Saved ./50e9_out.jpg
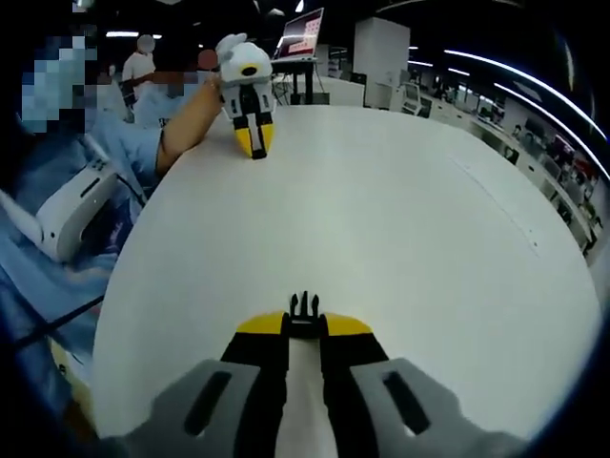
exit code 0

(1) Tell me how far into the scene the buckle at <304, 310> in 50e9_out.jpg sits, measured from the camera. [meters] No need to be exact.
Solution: 0.13 meters
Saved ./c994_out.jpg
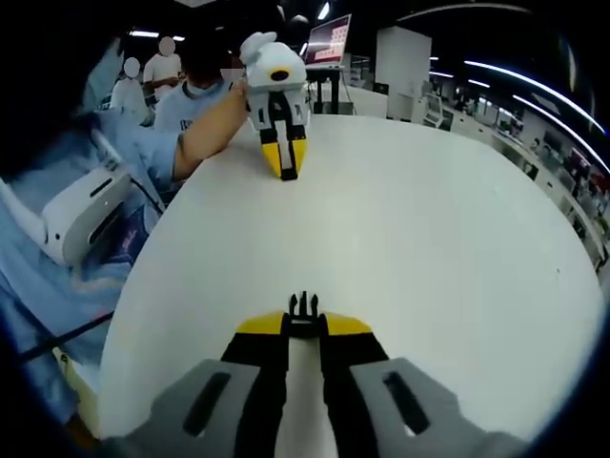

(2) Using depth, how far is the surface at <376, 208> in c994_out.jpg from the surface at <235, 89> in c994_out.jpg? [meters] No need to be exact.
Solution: 0.31 meters
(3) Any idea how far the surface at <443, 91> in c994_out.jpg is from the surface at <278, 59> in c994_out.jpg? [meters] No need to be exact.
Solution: 5.48 meters
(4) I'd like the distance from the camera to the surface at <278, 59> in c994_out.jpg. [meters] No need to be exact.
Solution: 0.18 meters
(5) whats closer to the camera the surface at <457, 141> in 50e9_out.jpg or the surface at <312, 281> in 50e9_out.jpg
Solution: The surface at <312, 281> in 50e9_out.jpg
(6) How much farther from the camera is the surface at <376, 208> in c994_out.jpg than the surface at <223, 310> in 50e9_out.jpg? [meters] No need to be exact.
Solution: 0.09 meters
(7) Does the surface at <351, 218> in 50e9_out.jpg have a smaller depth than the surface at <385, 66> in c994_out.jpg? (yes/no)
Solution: Yes
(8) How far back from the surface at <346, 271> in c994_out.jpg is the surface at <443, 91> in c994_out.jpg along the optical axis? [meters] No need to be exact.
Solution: 2.99 meters
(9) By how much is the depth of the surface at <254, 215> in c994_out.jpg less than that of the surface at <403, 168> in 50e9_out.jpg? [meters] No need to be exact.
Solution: 0.08 meters
